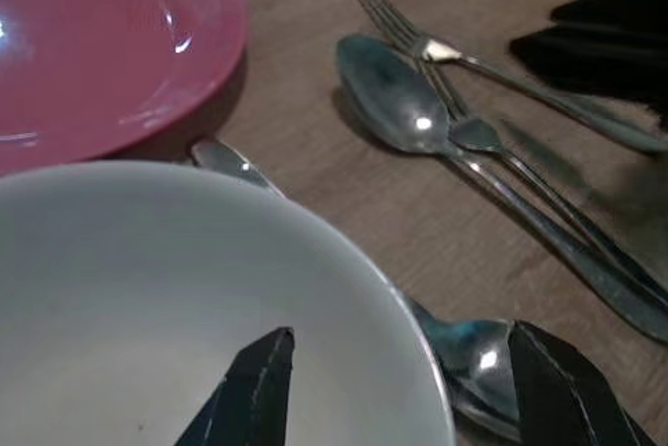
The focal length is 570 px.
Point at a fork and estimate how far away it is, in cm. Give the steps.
Position in the image: (423, 46)
Edges: (360, 5), (636, 150)
Apparent span = √((636 - 360)² + (150 - 5)²) = 312 px
Real span ≈ 16.8 cm
Depth = focal length · real span / apparent span = 570 · 16.8 / 312 = 30.7 cm
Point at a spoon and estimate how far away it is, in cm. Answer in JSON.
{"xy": [399, 107], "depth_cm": 25.6}
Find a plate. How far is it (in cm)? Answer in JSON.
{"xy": [24, 413], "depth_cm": 15.7}
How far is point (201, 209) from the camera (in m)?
0.164
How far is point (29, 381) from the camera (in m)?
0.159
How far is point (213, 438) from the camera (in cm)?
7.6
